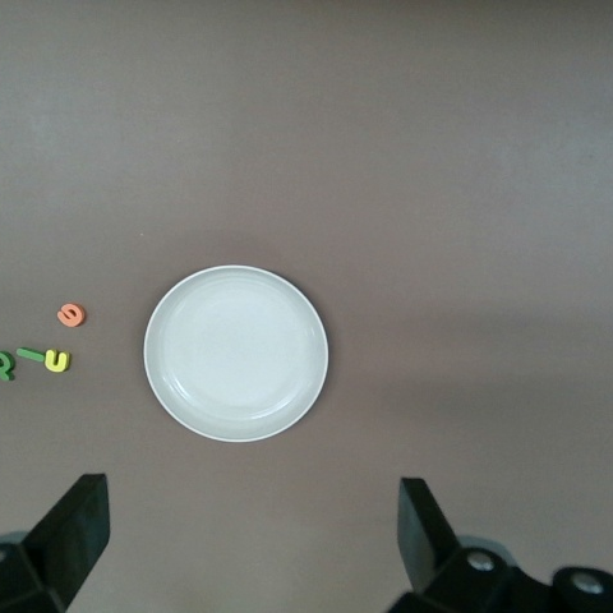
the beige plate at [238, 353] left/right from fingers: left: 0.04 m
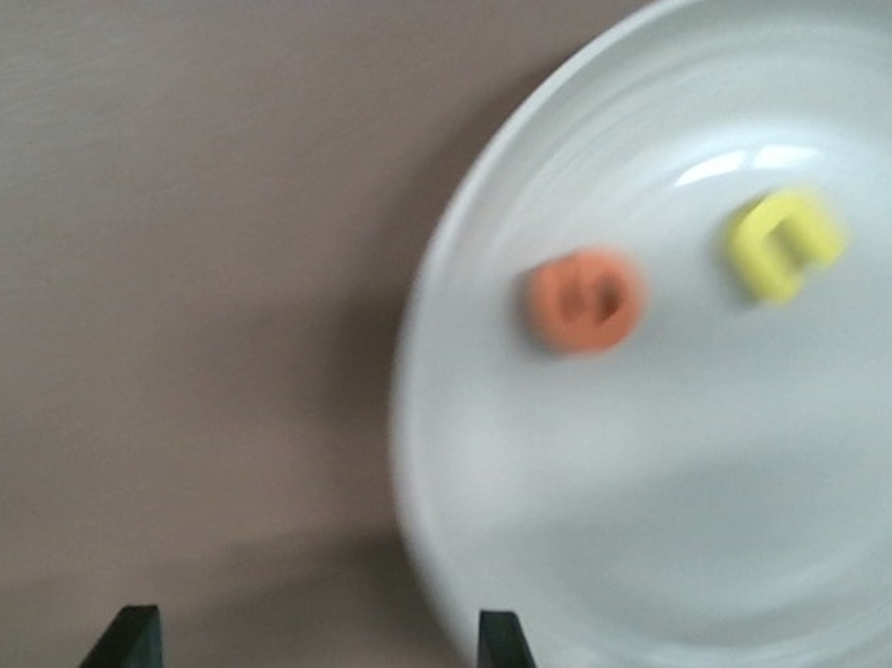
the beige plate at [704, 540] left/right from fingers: right: 0.10 m
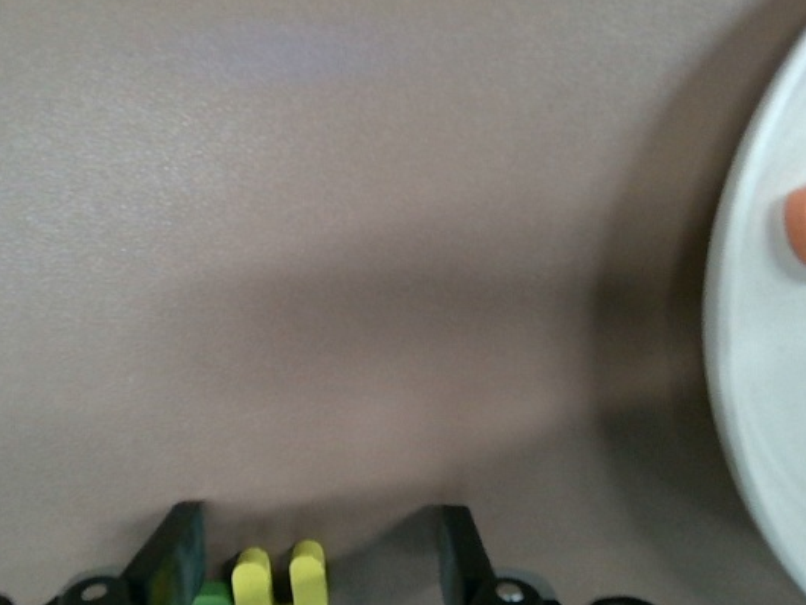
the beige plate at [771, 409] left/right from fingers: right: 0.12 m
